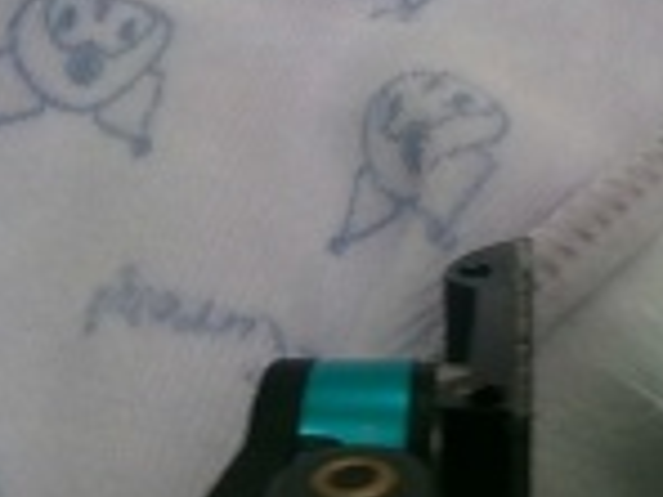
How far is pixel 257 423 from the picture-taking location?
3.08 inches

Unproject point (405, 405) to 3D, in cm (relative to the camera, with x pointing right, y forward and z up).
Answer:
(0.6, 7.6, -1.2)

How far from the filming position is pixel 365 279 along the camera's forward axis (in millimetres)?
102

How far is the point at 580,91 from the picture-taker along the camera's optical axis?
0.108 metres

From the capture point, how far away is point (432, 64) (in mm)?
112

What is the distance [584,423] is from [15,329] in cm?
6.1

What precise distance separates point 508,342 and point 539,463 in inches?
1.29

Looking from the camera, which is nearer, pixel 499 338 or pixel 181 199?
pixel 499 338

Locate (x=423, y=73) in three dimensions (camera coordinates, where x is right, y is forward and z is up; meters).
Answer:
(0.011, 0.111, 0.020)

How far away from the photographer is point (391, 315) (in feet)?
0.327

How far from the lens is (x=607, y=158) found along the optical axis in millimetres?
101

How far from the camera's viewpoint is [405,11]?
0.393 feet

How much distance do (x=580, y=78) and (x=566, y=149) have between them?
12mm

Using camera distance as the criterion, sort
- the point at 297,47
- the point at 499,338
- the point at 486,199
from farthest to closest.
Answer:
1. the point at 297,47
2. the point at 486,199
3. the point at 499,338

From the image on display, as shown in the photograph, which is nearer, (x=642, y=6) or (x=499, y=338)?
(x=499, y=338)

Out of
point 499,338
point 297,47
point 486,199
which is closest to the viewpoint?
point 499,338

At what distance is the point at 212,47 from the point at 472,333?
2.27 inches

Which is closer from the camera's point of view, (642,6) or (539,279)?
(539,279)

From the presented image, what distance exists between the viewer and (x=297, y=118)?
0.114m

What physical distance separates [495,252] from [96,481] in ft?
0.147

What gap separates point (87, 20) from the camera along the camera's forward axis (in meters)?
0.125

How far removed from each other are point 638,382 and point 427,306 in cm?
2.7

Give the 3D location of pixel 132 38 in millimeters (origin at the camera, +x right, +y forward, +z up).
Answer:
(-23, 123, 25)
